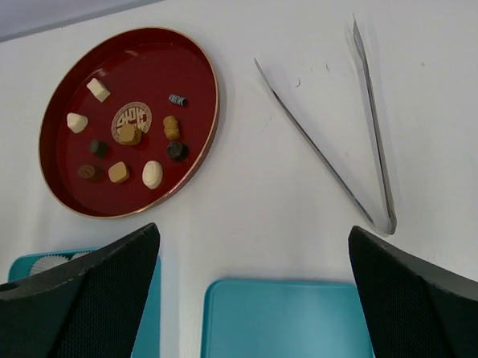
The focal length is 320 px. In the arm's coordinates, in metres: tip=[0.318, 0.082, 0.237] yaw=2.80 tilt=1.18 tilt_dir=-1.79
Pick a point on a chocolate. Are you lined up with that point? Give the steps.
Chocolate: at (153, 174)
Spot straight below the gripper: (312, 262)
Offset right in the picture ~ -0.203 m
Offset up in the picture ~ 0.116 m
Picture right, in the arm's axes = (cos(yaw), sin(yaw)) = (cos(2.80), sin(2.80)) = (-0.942, 0.335)
Picture up, in the arm's axes = (-sin(yaw), cos(yaw)) = (-0.335, -0.942)
Move = offset right * picture right + offset up * picture up = -0.203 * (-0.942, 0.335) + 0.116 * (-0.335, -0.942) = (0.152, -0.177) m
New position = tip + move = (0.318, 0.082) + (0.152, -0.177) = (0.470, -0.095) m
Length of the move = sqrt(0.152**2 + (-0.177)**2) = 0.233 m
Lined up (within 0.02 m)? 0.233 >= 0.02, so no
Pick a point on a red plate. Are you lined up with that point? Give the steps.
Red plate: at (161, 80)
Spot straight below the gripper: (312, 262)
Offset right in the picture ~ -0.213 m
Offset up in the picture ~ 0.271 m
Picture right, in the arm's axes = (cos(yaw), sin(yaw)) = (cos(2.80), sin(2.80)) = (-0.942, 0.335)
Picture up, in the arm's axes = (-sin(yaw), cos(yaw)) = (-0.335, -0.942)
Move = offset right * picture right + offset up * picture up = -0.213 * (-0.942, 0.335) + 0.271 * (-0.335, -0.942) = (0.110, -0.327) m
New position = tip + move = (0.318, 0.082) + (0.110, -0.327) = (0.428, -0.245) m
Length of the move = sqrt(0.110**2 + (-0.327)**2) = 0.345 m
Lined up (within 0.02 m)? 0.345 >= 0.02, so no
